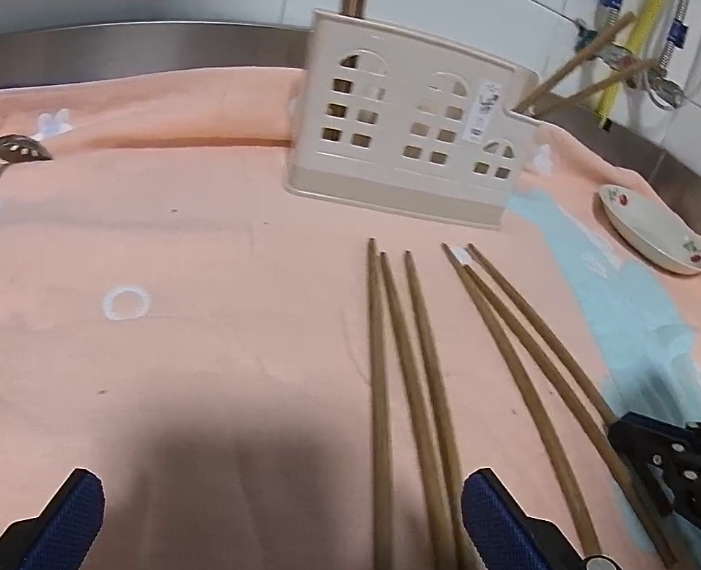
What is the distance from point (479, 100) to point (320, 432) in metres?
0.260

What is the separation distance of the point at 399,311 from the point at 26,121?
1.221ft

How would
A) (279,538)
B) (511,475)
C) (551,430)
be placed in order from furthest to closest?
(551,430) → (511,475) → (279,538)

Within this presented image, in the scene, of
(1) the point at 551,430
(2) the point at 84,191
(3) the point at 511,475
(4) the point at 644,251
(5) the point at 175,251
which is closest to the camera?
(3) the point at 511,475

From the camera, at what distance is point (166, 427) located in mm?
164

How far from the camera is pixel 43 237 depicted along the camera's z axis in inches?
8.84

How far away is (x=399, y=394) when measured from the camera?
0.212m

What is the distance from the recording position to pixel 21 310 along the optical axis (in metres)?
0.188

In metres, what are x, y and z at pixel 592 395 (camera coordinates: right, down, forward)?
(0.153, 0.062, 0.247)

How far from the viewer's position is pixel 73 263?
0.726 ft

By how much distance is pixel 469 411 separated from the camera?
21.4 centimetres

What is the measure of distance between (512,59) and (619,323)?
13.30 inches

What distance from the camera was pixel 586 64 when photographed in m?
0.503

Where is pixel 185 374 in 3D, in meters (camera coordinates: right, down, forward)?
(-0.073, 0.039, 0.188)

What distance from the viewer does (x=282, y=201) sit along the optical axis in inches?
13.00

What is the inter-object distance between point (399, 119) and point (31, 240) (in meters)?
0.259

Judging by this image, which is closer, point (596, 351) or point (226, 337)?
point (226, 337)

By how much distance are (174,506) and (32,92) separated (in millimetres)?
386

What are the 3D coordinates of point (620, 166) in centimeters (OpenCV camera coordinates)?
(42.5, -19.6, 59.8)

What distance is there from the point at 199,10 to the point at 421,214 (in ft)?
0.919

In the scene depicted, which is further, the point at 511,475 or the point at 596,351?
the point at 596,351

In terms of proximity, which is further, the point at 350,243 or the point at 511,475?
the point at 350,243

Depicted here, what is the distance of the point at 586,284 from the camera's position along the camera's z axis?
36.4cm
